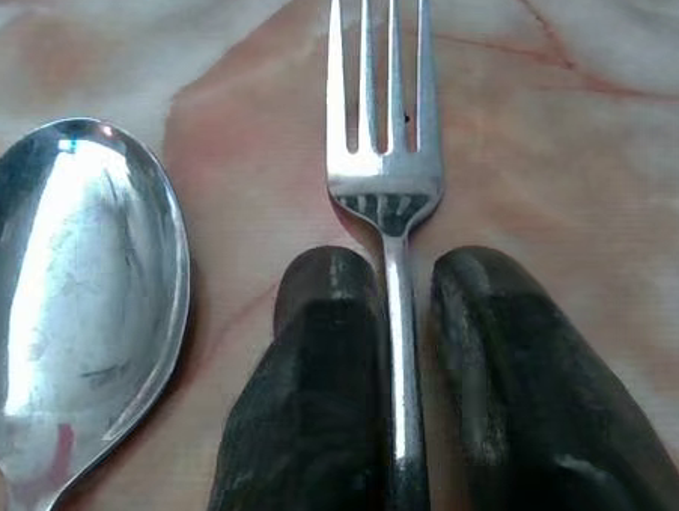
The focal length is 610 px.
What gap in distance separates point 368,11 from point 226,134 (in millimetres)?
51

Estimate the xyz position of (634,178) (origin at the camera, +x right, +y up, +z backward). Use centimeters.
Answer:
(6.0, 1.6, -12.6)

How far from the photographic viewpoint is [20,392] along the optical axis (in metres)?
0.090

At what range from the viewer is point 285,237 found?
114 millimetres

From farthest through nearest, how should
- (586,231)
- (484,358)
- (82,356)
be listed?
1. (586,231)
2. (82,356)
3. (484,358)

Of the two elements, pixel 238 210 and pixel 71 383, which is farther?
pixel 238 210

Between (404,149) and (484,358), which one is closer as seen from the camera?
(484,358)

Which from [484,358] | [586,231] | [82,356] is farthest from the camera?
[586,231]

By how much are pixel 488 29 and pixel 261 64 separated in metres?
0.056

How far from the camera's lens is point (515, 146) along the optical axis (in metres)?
0.129

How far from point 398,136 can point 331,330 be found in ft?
0.197

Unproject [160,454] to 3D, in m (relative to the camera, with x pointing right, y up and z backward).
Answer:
(-0.028, -0.031, -0.092)

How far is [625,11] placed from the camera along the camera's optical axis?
0.507 ft

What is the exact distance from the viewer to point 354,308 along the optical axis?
0.287 ft

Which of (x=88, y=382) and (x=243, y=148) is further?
(x=243, y=148)

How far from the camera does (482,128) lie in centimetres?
13.1

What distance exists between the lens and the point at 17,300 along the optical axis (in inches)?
3.85

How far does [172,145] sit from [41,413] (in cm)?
6.2

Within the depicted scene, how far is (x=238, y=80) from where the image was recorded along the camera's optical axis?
0.457 feet

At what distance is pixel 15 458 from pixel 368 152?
0.083 metres

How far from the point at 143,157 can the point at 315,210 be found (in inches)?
1.36

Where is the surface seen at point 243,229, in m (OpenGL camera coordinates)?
(-0.019, 0.005, -0.115)

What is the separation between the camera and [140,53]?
0.474 feet
